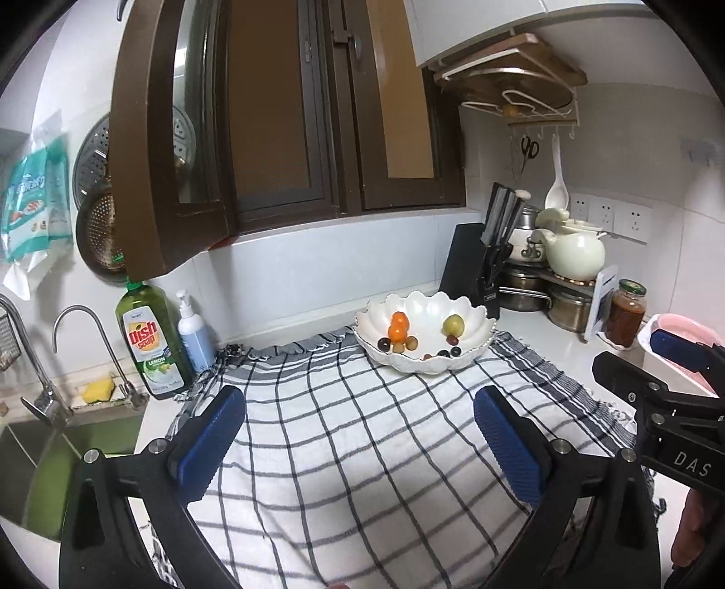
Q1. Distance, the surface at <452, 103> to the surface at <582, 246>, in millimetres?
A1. About 574mm

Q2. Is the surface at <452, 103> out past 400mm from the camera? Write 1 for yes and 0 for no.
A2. 1

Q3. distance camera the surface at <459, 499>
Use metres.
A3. About 0.253m

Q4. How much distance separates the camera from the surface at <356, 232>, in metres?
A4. About 0.621m

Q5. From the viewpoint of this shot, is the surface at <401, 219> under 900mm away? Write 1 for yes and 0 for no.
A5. 1

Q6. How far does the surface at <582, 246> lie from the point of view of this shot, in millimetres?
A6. About 447mm

